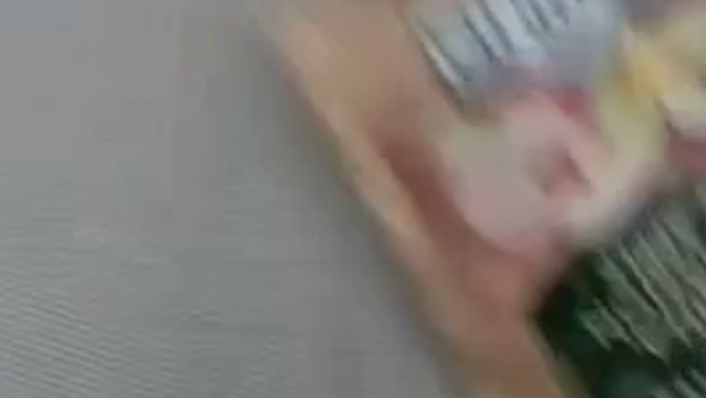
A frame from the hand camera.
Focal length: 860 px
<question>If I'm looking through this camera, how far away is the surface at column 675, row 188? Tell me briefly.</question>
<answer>Maybe 122 mm.</answer>
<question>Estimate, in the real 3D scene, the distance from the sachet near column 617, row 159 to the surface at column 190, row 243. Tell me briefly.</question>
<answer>Around 59 mm.</answer>
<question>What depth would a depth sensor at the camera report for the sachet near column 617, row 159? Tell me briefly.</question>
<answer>Maybe 122 mm.</answer>
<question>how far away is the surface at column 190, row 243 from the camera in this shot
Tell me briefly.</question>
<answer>It's 117 mm away.</answer>
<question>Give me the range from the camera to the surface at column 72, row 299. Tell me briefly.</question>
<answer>It's roughly 115 mm from the lens.</answer>
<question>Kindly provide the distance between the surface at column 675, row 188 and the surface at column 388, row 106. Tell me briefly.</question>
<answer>~40 mm</answer>
